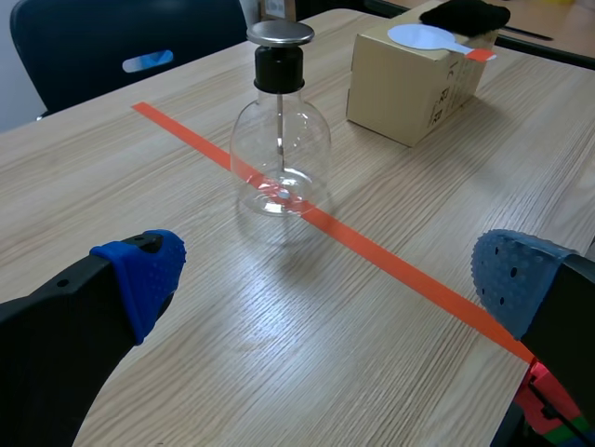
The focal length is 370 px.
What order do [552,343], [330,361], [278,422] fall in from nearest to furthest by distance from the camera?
[552,343], [278,422], [330,361]

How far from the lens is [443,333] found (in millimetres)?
269

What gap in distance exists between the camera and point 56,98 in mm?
645

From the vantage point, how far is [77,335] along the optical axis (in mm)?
72

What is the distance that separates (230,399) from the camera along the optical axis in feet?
0.786

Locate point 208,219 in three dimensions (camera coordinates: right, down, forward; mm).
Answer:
(-87, -11, 348)

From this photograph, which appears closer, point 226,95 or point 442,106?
point 442,106

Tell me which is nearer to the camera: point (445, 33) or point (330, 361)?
point (330, 361)

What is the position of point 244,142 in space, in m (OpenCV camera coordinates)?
(-0.047, -0.073, 0.304)

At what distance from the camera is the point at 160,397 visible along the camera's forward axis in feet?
0.791

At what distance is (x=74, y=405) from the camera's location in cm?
7.3

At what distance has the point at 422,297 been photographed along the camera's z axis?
0.290 meters

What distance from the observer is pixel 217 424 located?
0.754 feet

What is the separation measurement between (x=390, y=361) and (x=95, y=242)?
27.3cm

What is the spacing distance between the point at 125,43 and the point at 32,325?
2.474 feet

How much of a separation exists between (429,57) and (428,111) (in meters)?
0.061

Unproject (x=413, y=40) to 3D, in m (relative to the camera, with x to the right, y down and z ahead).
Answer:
(0.117, -0.197, 0.376)

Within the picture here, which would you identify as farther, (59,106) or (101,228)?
(59,106)

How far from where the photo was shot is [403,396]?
240 mm

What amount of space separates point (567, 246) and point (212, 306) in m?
0.315

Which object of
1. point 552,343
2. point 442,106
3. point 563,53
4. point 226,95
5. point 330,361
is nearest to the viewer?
point 552,343

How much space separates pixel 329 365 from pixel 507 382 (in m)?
0.120

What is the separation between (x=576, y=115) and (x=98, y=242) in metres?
0.590
